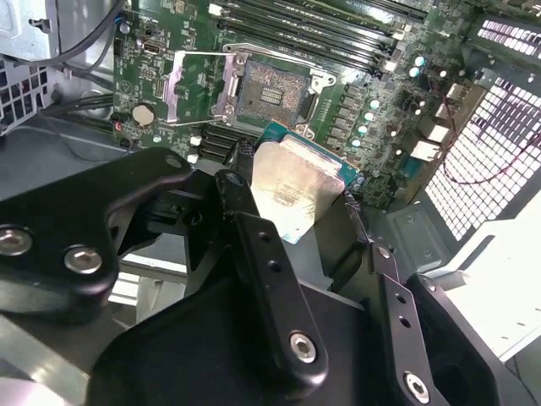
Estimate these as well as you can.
Guess how far pixel (347,391) is from the lens. (Unit: metres)

0.066

Give me the depth of pixel (139,24). (Unit: metres)

0.278

is pixel (490,12) further away than 0.1 meters from cam

Yes.

